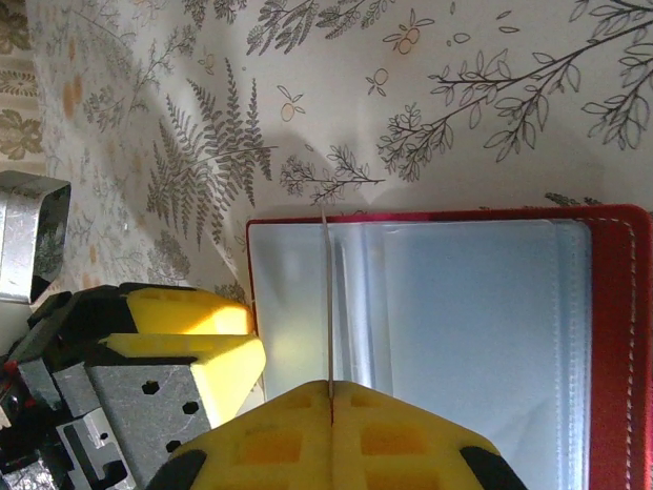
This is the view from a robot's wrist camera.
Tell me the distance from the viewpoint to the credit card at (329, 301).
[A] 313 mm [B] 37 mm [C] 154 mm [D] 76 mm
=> [C] 154 mm
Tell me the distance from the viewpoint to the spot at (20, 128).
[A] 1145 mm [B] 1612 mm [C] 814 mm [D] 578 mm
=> [D] 578 mm
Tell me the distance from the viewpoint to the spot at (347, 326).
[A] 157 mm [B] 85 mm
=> [A] 157 mm
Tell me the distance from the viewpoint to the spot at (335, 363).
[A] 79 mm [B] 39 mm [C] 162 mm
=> [C] 162 mm
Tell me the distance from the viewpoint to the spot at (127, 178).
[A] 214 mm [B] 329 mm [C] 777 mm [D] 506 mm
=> [B] 329 mm
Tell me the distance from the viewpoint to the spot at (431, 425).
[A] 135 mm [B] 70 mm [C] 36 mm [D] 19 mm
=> [B] 70 mm
